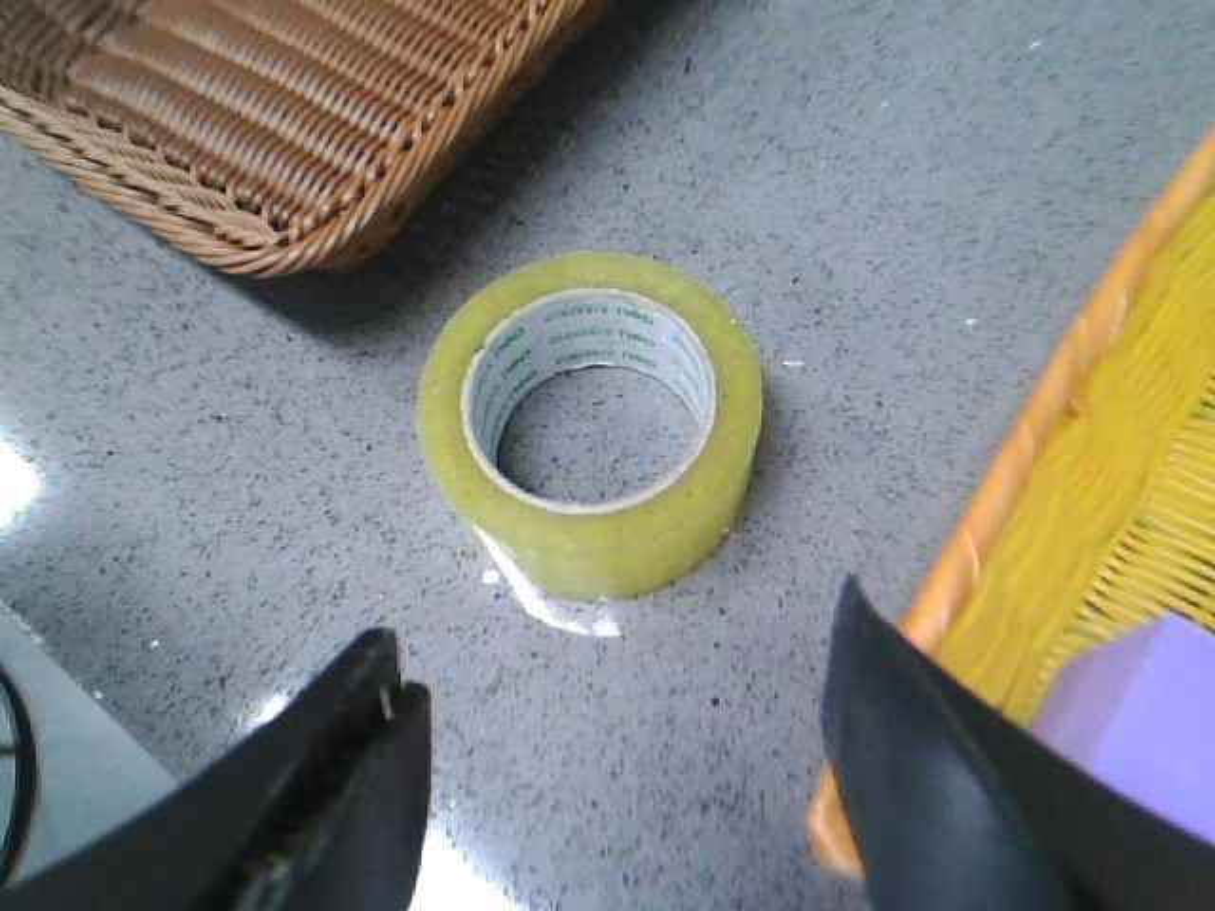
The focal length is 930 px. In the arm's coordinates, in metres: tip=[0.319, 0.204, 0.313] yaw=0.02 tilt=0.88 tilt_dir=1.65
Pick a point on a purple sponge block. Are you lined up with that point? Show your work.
Purple sponge block: at (1128, 710)
Going straight down, the gripper lands at: (667, 854)
Error right in the image ≈ 0.110 m
Error up in the image ≈ 0.023 m
Image right, in the arm's axes = (cos(yaw), sin(yaw)) = (cos(0.02), sin(0.02)) = (1.000, 0.020)
Image up, in the arm's axes = (-sin(yaw), cos(yaw)) = (-0.020, 1.000)
Move = error right × image right + error up × image up = 0.110 × (1.000, 0.020) + 0.023 × (-0.020, 1.000) = (0.110, 0.025) m
Target = tip + move = (0.319, 0.204) + (0.110, 0.025) = (0.429, 0.229) m
Distance to move = √(0.110² + 0.025²) = 0.113 m
Lined up (within 0.02 m)? 0.113 ≥ 0.02, so no
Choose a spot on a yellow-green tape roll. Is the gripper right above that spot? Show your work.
Yellow-green tape roll: at (576, 312)
Going straight down, the gripper lands at: (667, 854)
Error right in the image ≈ -0.024 m
Error up in the image ≈ 0.168 m
Image right, in the arm's axes = (cos(yaw), sin(yaw)) = (cos(0.02), sin(0.02)) = (1.000, 0.020)
Image up, in the arm's axes = (-sin(yaw), cos(yaw)) = (-0.020, 1.000)
Move = error right × image right + error up × image up = -0.024 × (1.000, 0.020) + 0.168 × (-0.020, 1.000) = (-0.027, 0.168) m
Target = tip + move = (0.319, 0.204) + (-0.027, 0.168) = (0.292, 0.372) m
Distance to move = √((-0.027)² + 0.168²) = 0.170 m
Lined up (within 0.02 m)? 0.170 ≥ 0.02, so no
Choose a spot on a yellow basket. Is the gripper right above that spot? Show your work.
Yellow basket: at (1083, 539)
Going straight down, the gripper lands at: (667, 854)
Error right in the image ≈ 0.132 m
Error up in the image ≈ 0.085 m
Image right, in the arm's axes = (cos(yaw), sin(yaw)) = (cos(0.02), sin(0.02)) = (1.000, 0.020)
Image up, in the arm's axes = (-sin(yaw), cos(yaw)) = (-0.020, 1.000)
Move = error right × image right + error up × image up = 0.132 × (1.000, 0.020) + 0.085 × (-0.020, 1.000) = (0.130, 0.088) m
Target = tip + move = (0.319, 0.204) + (0.130, 0.088) = (0.449, 0.292) m
Distance to move = √(0.130² + 0.088²) = 0.157 m
Lined up (within 0.02 m)? 0.157 ≥ 0.02, so no
